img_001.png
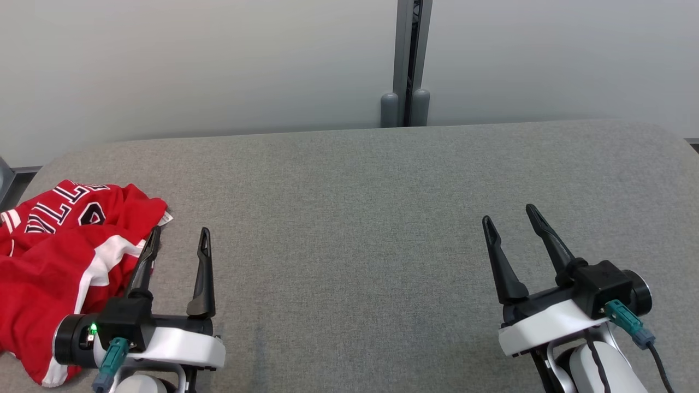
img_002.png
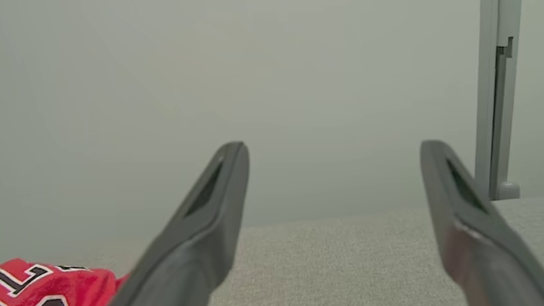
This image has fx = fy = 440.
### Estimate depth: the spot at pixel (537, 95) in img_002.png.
67.3 cm.

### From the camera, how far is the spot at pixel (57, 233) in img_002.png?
80.4 cm.

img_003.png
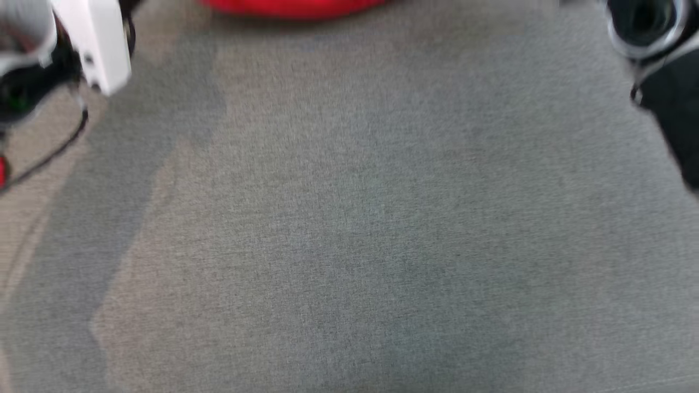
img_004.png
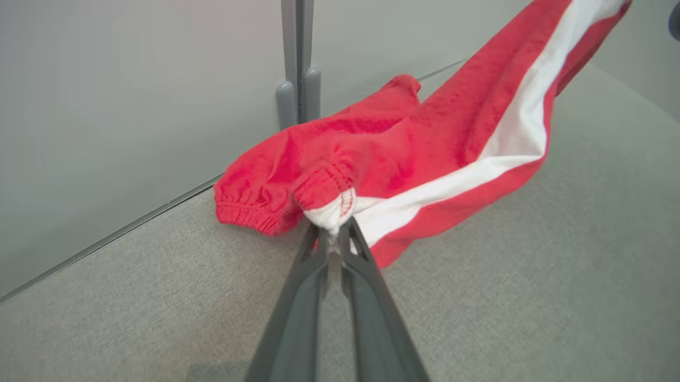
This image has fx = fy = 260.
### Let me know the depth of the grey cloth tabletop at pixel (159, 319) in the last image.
19.6 cm.

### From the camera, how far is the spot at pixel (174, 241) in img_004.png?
23.3 cm.

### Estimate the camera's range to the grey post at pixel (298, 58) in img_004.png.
47.9 cm.

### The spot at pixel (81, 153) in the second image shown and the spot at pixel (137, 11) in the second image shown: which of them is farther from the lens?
The spot at pixel (81, 153) in the second image shown.

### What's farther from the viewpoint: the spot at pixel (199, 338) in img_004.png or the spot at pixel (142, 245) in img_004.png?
The spot at pixel (142, 245) in img_004.png.

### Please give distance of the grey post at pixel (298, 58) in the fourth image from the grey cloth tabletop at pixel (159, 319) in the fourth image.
44.3 cm.

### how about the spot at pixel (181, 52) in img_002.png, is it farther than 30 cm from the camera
Yes.

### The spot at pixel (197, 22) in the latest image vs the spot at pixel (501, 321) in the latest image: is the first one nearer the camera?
No.

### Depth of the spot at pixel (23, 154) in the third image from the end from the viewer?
74.6 cm.

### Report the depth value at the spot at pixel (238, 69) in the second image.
67.4 cm.

